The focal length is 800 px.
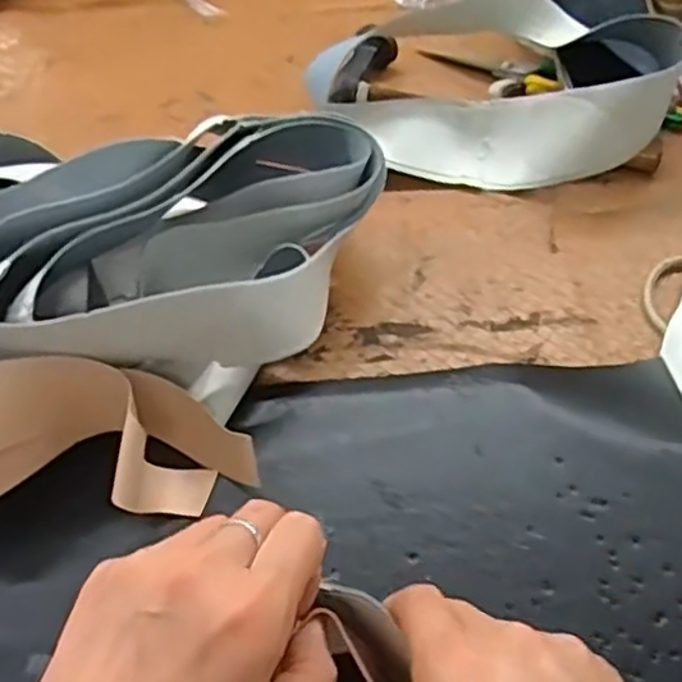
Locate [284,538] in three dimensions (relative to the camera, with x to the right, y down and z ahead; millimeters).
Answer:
(-20, 70, 280)

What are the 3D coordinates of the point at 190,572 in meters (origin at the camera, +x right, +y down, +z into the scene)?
(-0.049, 0.075, 0.256)

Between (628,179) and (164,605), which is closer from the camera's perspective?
(164,605)

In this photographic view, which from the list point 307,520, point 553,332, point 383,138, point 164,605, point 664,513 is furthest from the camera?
point 383,138

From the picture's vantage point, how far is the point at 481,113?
0.554 meters

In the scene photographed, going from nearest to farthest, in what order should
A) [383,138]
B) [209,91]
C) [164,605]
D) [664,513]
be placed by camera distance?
[164,605] → [664,513] → [383,138] → [209,91]

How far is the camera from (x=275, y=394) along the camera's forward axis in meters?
0.443

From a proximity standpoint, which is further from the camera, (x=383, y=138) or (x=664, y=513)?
(x=383, y=138)

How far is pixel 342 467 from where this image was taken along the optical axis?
0.410 m

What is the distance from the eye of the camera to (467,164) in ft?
1.825

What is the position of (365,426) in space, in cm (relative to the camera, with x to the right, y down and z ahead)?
(1.3, 4.6, 42.5)

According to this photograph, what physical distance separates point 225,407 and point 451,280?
0.172 metres

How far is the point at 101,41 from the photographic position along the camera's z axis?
672 millimetres

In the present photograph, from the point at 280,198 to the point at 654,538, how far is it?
0.268 meters

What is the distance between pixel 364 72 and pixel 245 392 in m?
0.290

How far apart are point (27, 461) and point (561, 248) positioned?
348 millimetres

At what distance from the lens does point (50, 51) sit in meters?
0.663

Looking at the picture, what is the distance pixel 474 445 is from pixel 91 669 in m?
0.230

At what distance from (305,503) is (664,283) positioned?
270 mm

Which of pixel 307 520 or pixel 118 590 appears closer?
pixel 118 590

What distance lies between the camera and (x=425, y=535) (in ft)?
1.282

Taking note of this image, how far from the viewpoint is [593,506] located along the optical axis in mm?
395

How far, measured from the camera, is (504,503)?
1.308 feet
